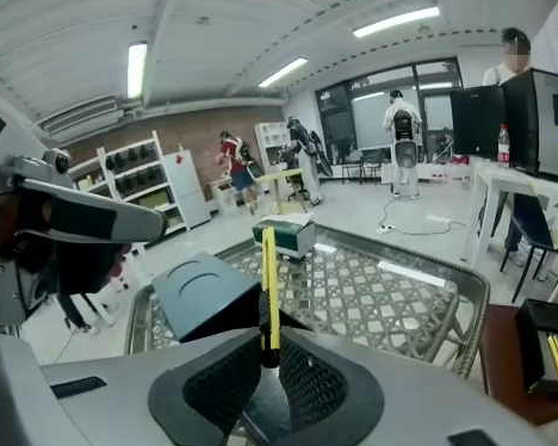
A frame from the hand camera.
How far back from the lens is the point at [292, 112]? That's 4.9 metres.
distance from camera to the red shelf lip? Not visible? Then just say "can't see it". can't see it
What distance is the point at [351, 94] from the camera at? Somewhere near 3.8 metres.
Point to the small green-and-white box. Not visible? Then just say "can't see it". [284, 237]
